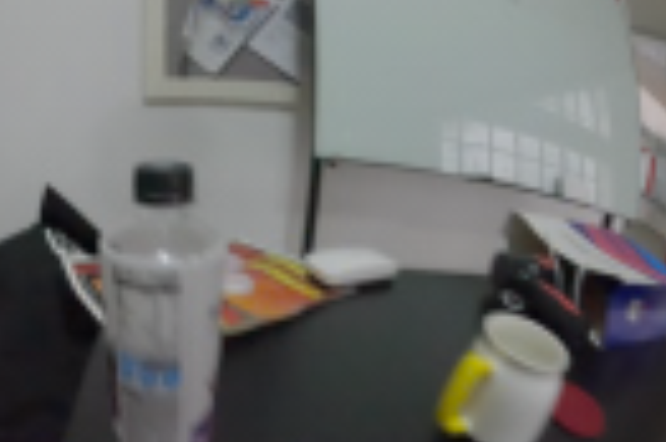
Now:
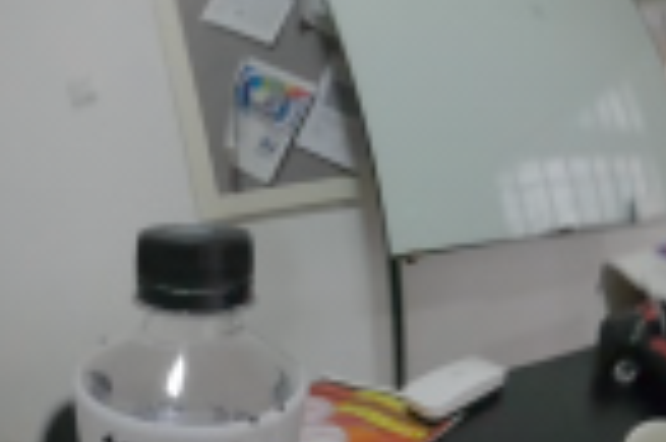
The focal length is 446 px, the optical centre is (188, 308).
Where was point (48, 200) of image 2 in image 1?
[2, 61]
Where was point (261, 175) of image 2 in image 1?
[209, 66]
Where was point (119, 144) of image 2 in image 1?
[81, 18]
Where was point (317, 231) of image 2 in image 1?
[252, 126]
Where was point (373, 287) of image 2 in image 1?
[294, 186]
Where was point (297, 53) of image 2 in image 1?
out of view
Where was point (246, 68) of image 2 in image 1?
out of view
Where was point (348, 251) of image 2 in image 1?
[276, 150]
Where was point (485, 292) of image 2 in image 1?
[399, 216]
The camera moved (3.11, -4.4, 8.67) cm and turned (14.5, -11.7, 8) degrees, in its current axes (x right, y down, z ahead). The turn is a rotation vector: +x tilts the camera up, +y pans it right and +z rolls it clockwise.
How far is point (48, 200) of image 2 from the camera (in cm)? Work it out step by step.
In image 1: (2, 61)
Lens distortion: too large to triangulate
Depth ~ 124.3 cm
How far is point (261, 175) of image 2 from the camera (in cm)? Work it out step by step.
In image 1: (209, 66)
Lens distortion: too large to triangulate
Depth ~ 111.7 cm
